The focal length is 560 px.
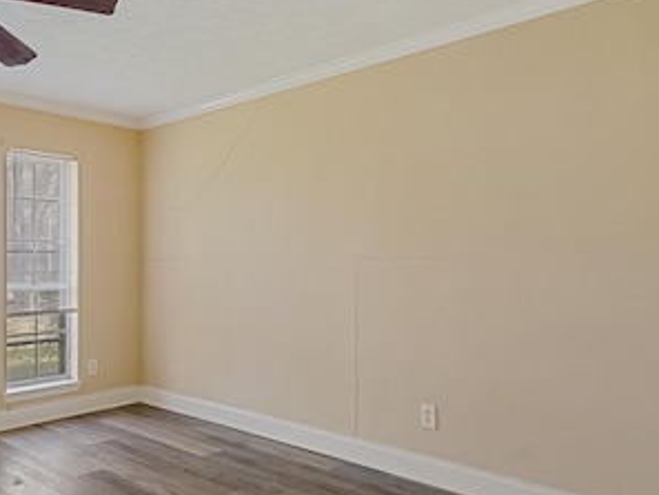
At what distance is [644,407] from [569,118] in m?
1.39

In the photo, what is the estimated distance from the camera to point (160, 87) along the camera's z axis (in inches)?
160

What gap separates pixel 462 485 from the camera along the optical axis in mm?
3210

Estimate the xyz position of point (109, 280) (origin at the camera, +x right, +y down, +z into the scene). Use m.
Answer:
(-2.01, 0.31, 4.75)

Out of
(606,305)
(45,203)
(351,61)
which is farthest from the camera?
(45,203)

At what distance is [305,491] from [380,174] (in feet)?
6.37

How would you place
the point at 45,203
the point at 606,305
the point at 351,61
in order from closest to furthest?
the point at 606,305 → the point at 351,61 → the point at 45,203

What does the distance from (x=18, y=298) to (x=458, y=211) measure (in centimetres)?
342

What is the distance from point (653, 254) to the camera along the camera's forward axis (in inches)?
110

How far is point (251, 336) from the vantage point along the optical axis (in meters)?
4.18

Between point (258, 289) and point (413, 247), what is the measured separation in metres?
1.30

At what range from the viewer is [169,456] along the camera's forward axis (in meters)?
3.54

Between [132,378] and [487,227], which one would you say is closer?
[487,227]

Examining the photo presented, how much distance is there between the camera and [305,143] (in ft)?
12.9

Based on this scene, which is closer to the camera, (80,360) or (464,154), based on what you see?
(464,154)

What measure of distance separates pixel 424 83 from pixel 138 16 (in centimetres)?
167

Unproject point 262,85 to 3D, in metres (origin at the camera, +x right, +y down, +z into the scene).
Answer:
(-0.53, -1.19, 4.13)

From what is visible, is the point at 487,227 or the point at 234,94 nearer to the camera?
the point at 487,227

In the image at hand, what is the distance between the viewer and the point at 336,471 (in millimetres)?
3458

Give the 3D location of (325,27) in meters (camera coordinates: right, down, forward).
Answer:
(-0.06, -1.23, 3.22)

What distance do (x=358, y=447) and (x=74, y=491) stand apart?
5.76ft

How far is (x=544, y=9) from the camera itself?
120 inches

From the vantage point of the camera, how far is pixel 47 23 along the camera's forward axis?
283 centimetres
